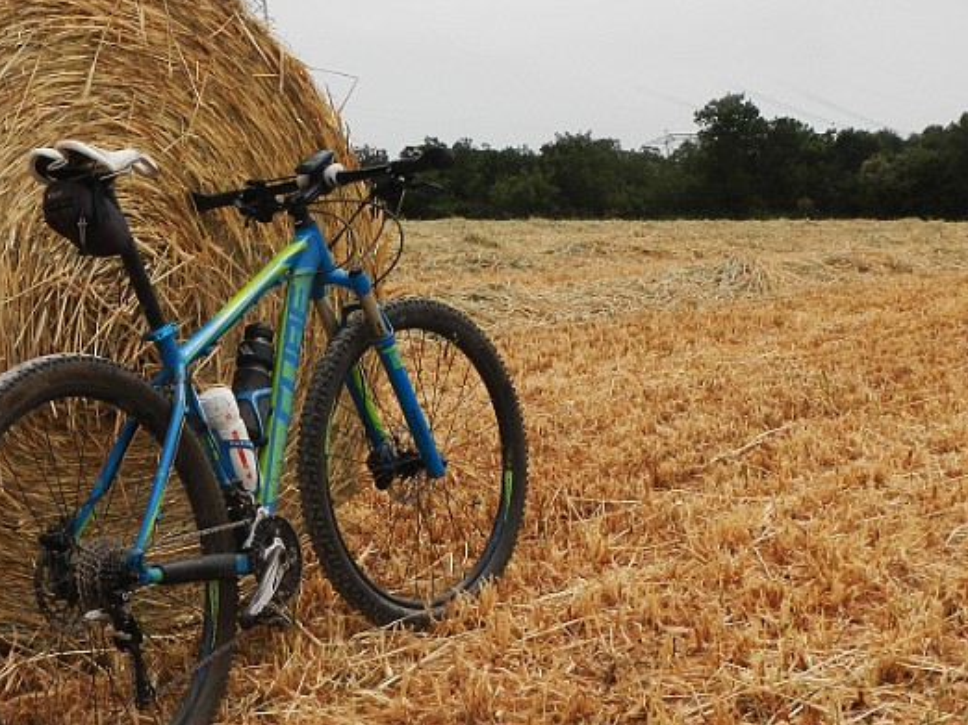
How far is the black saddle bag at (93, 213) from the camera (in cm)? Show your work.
Edge pixels: (43, 217), (125, 217)
Physical span: about 18.8 cm
Span in pixels = 125 - 43 = 82 px
Focal length: about 1150 px
Depth = focal length * physical span / span in pixels = 1150 * 18.8 / 82 = 263.7 cm
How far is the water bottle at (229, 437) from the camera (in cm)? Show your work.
Edge pixels: (212, 386), (252, 493)
Physical span: about 29.2 cm
Span in pixels = sqrt((252 - 212)^2 + (493 - 386)^2) = 114 px
Depth = focal length * physical span / span in pixels = 1150 * 29.2 / 114 = 294.6 cm
